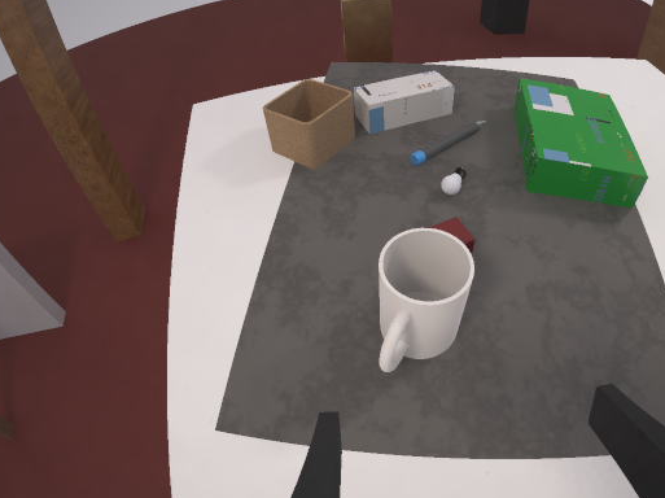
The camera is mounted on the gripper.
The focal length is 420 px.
**Question:** Distance from camera: which is greater, the box at (576, 145) or the mug at (421, 278)?
**Answer:** The box.

**Question:** Distance of the bulb at (453, 182) from the lens in mm?
**Answer:** About 459 mm.

**Question:** The marker at (445, 143) is how far from the camera in mm?
**Answer:** About 518 mm.

**Question:** How far off is the bin at (313, 135) from the mug at (421, 278) in mm?
**Answer:** About 223 mm.

**Question:** Hey, which is nearer the camera, the spot at (529, 433) or the bin at (313, 135)?
**Answer:** The spot at (529, 433).

**Question:** Which would the camera see as farther away: the spot at (380, 118) or the spot at (554, 68)?
**Answer:** The spot at (554, 68).

